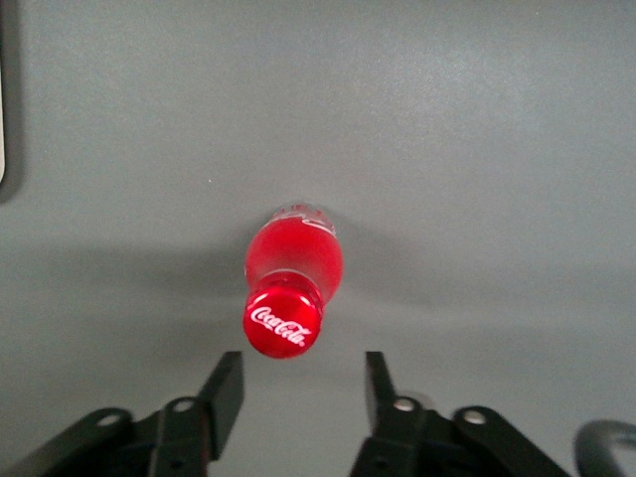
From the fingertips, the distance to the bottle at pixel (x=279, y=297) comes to 2 in.
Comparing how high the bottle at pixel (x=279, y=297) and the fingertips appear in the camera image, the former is higher.
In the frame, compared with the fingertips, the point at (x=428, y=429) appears lower.
